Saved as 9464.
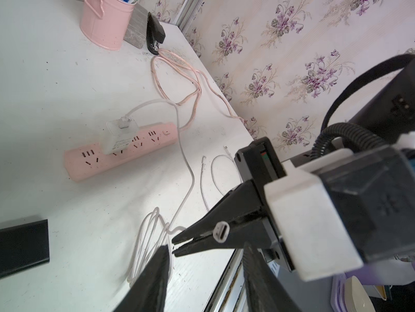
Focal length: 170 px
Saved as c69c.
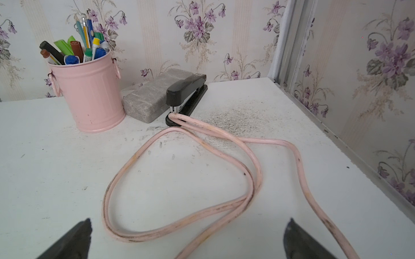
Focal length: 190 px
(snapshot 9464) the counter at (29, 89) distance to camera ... 0.29 metres.
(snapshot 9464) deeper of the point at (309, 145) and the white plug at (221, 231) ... The point at (309, 145).
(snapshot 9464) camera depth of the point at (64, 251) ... 0.23 metres.
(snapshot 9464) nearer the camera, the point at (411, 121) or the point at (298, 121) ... The point at (411, 121).
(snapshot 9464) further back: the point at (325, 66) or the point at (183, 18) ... The point at (183, 18).
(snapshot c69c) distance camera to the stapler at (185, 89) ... 0.34 metres.
